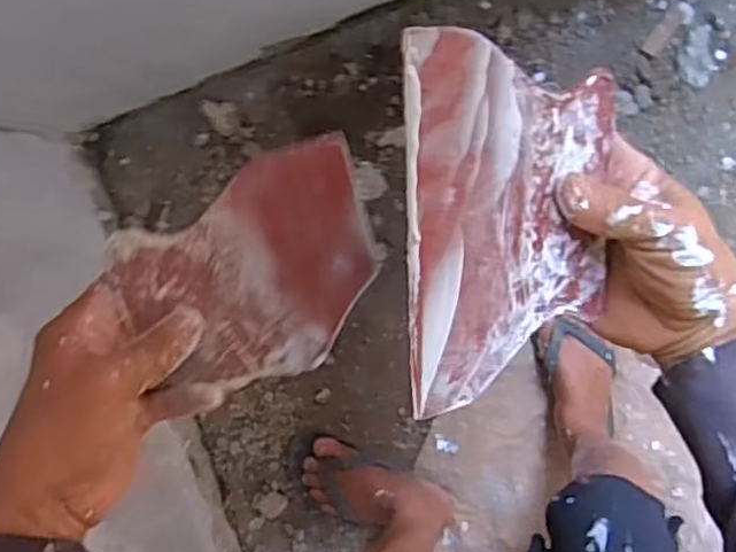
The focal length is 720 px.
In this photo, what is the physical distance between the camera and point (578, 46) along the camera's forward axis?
1098mm

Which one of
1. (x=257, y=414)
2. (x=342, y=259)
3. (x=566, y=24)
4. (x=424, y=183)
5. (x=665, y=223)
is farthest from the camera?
(x=257, y=414)

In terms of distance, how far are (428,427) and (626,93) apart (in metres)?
0.620

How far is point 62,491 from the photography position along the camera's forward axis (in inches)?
13.93

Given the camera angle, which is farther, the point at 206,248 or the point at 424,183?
the point at 206,248

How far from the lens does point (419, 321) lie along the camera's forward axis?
327 mm

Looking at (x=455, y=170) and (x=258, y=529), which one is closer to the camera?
(x=455, y=170)

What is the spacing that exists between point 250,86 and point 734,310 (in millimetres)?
927

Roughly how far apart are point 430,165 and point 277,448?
100.0 centimetres

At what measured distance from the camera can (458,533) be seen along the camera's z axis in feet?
4.069

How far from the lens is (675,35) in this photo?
1.059m

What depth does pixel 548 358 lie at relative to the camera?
1126 mm

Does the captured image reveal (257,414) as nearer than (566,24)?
No

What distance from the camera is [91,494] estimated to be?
36.6 cm

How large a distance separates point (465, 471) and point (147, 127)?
2.519ft

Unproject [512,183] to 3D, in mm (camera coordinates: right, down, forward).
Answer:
(68, -45, 338)

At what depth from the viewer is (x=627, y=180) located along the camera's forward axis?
38.0 cm

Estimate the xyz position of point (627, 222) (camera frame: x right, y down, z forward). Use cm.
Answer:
(12.8, -2.8, 35.5)

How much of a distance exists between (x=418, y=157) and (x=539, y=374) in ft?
3.033

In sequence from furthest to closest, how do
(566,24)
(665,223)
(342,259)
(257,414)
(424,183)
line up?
(257,414), (566,24), (342,259), (665,223), (424,183)

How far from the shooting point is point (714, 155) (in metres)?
1.091

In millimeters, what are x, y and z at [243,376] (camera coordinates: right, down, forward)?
(-69, 54, 413)

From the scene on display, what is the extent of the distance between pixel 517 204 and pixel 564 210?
0.092 ft
